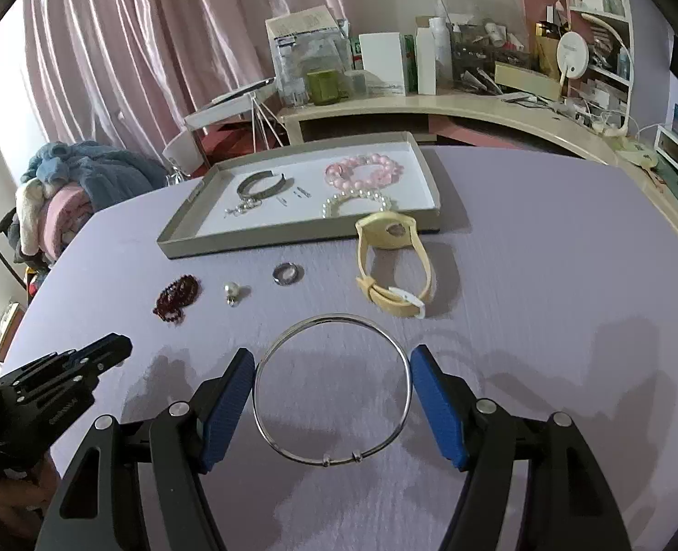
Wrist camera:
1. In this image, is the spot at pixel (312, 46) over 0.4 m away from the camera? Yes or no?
Yes.
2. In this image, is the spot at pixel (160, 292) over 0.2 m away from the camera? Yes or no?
Yes.
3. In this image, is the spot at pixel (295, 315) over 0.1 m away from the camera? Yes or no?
Yes.
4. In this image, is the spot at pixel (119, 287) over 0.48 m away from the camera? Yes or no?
No.
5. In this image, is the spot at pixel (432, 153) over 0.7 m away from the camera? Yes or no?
No.
